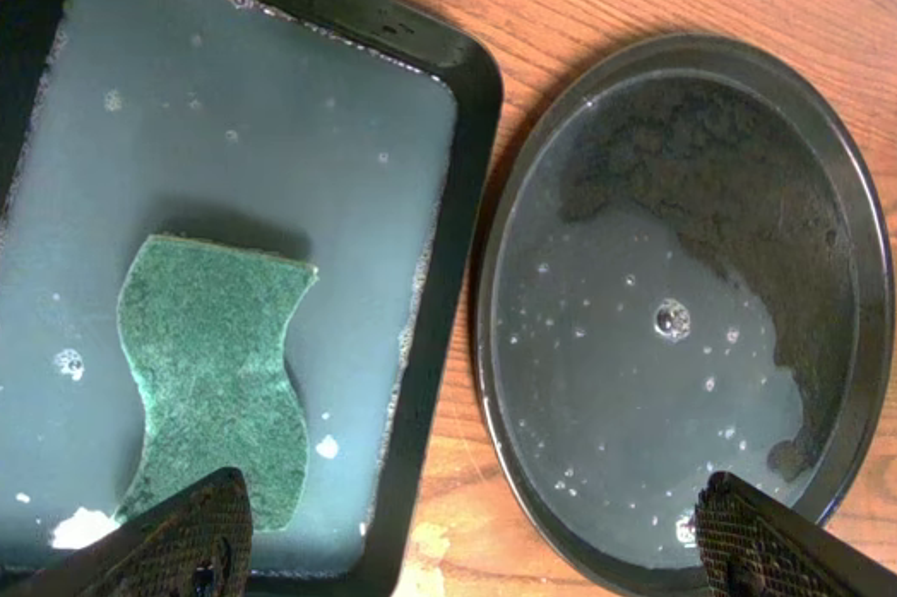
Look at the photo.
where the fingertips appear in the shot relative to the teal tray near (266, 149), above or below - below
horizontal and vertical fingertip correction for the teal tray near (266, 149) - 94 mm to the left, then 25 mm up
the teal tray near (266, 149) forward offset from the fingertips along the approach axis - 183 mm
